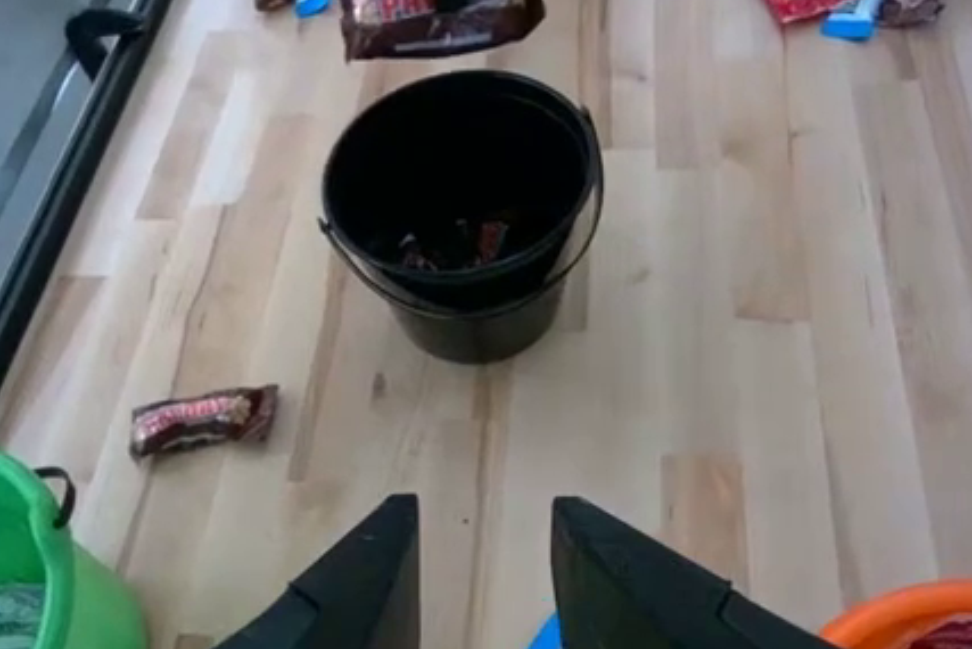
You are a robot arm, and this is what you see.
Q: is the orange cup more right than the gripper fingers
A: yep
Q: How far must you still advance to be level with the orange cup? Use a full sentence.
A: Looking down the gripper's axis, the fingertips are behind the orange cup by 11.3 centimetres.
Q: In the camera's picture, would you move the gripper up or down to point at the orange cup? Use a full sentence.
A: For the jaws to point directly at the orange cup, the camera frame direction is down.
